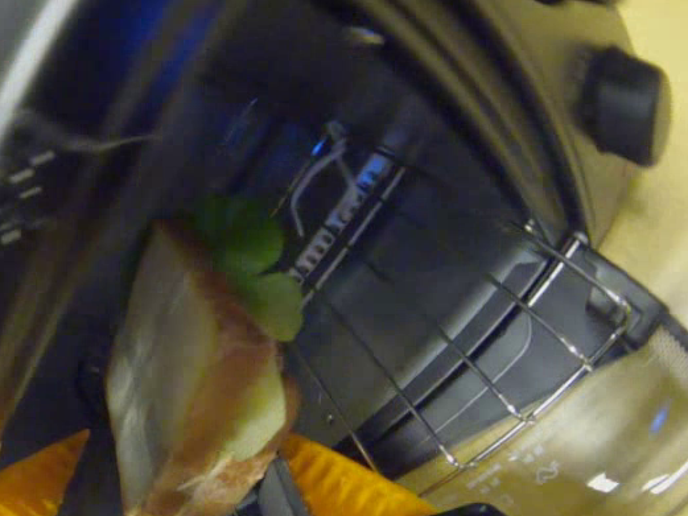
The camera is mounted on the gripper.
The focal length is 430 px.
The picture puts the surface at (498, 407) at a depth of 0.172 m.
The picture puts the surface at (481, 459) at a depth of 0.164 m.
The picture puts the surface at (470, 488) at a depth of 0.159 m.
The picture puts the surface at (513, 422) at a depth of 0.164 m.
The picture puts the surface at (520, 374) at a depth of 0.172 m.
The picture puts the surface at (8, 9) at a depth of 0.310 m.
The camera's distance to the surface at (514, 457) comes out to 0.155 m.
